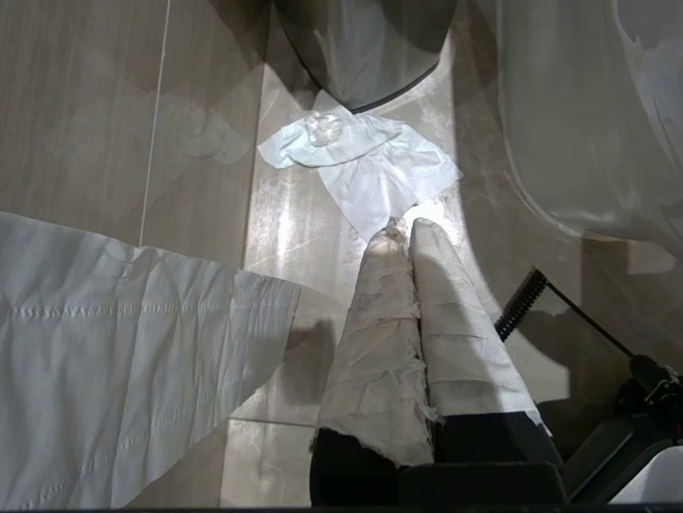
How far is the surface at (x=277, y=409) beyond the surface at (x=31, y=192) as seen from the camera? (Unit: millimetres) -> 385mm
distance camera the surface at (x=13, y=323)
(Unit: millimetres) -> 122mm
Work out how far the surface at (x=31, y=192) is from the surface at (x=144, y=442). (Unit: millimetres) -> 156mm
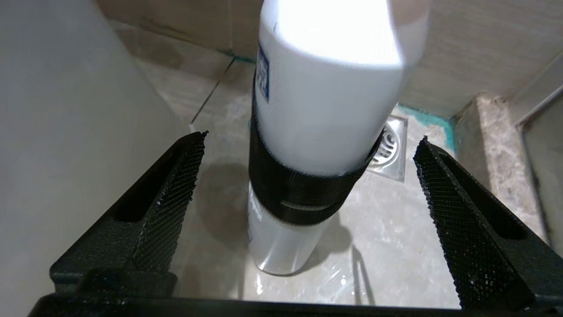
How far is the surface at (x=422, y=280) beyond the surface at (x=274, y=193) as seen from the camera? (Unit: millimetres) -> 144mm
distance camera the surface at (x=129, y=82)
(Unit: millimetres) -> 188mm
Work out how far the surface at (x=495, y=132) is from the surface at (x=36, y=144). (Unit: millimetres) -> 408mm
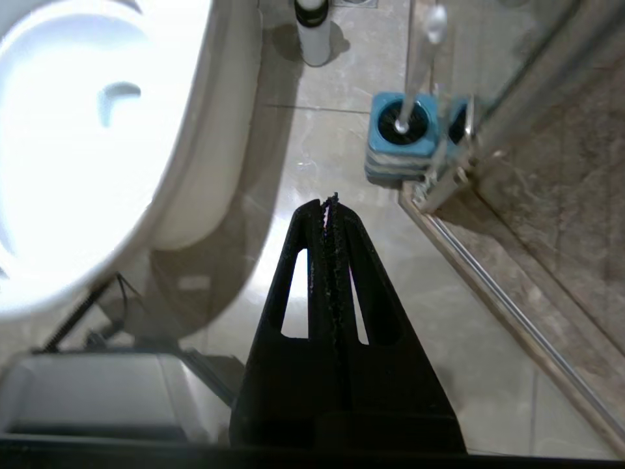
distance camera the surface at (x=84, y=43)
(Unit: millimetres) -> 593mm
Work out how far the surface at (x=480, y=327) is from the surface at (x=624, y=150). (Unit: millimetres) -> 420mm
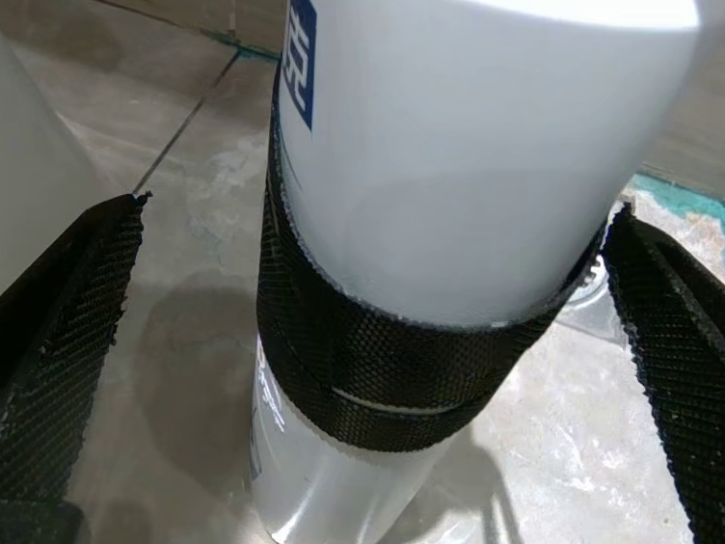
distance camera the surface at (x=468, y=151)
(Unit: millimetres) -> 65mm
Work out how far the surface at (x=402, y=490) is from the surface at (x=468, y=151). (Unit: millimetres) -> 118mm
